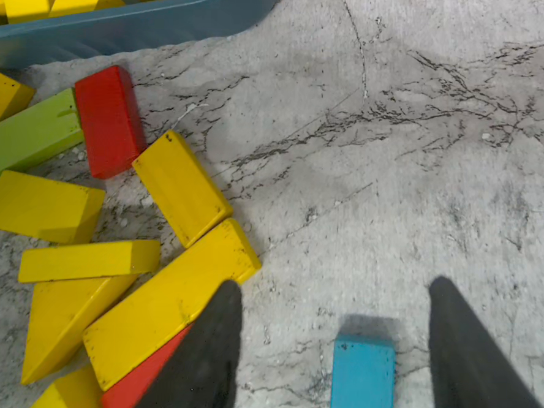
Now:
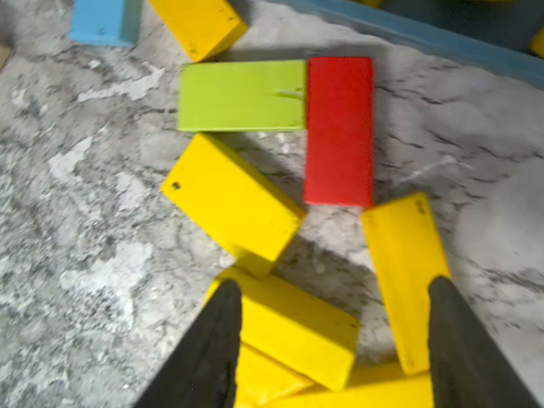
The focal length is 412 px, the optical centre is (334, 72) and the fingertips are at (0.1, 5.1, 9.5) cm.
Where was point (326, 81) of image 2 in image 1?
[88, 91]
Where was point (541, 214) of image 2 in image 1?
[256, 110]
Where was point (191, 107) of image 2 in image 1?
out of view
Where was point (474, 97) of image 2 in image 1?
[197, 62]
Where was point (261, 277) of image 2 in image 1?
[70, 242]
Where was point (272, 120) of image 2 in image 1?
[57, 134]
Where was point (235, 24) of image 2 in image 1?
[18, 87]
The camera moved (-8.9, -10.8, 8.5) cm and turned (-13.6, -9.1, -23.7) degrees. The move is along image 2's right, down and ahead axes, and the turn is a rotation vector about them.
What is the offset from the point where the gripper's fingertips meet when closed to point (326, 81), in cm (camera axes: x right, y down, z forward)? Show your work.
In image 1: (88, 91)
Lens distortion: small
Without the rotation = (88, 91) rotated by (13.6, 9.1, 23.7) degrees = (192, -88)
Parallax in y = -88 − 81 = -169 px
Pixels from centre = -88 − 72 = -160 px
Depth = (focal length × move down − pixels from centre × move ahead) / parallax = (412 × (-10.8) − (-160) × 8.5) / (-169) = (-4449.6 − (-1360)) / (-169) = -3089.6 / (-169) = 18.3 cm
Right of the camera = (x − centre x) × depth / focal length = (326 − 334) × 18.3 / 412 = -0.4 cm
Down from the camera = (y − centre y) × depth / focal length = (81 − 72) × 18.3 / 412 = 0.4 cm
From the fingertips = (right, down, depth) − fingertips = (-0.4, 0.4, 18.3) − (0.1, 5.1, 9.5) = (-0.5, -4.7, 8.8) cm
Would the fingertips close on that exact spot? no
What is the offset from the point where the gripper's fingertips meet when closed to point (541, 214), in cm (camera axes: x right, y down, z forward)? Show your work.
In image 1: (256, 110)
Lens distortion: small
Without the rotation = (256, 110) rotated by (13.6, 9.1, 23.7) degrees = (332, -7)
Parallax in y = -7 − 214 = -221 px
Pixels from centre = -7 − 72 = -79 px
Depth = (focal length × move down − pixels from centre × move ahead) / parallax = (412 × (-10.8) − (-79) × 8.5) / (-221) = (-4449.6 − (-671.5)) / (-221) = -3778.1 / (-221) = 17.1 cm
Right of the camera ≈ 8.6 cm
Down from the camera ≈ 5.5 cm
From the fingertips = (right, down, depth) − fingertips = (8.6, 5.5, 17.1) − (0.1, 5.1, 9.5) = (8.5, 0.4, 7.6) cm
Would the fingertips close on that exact spot? no
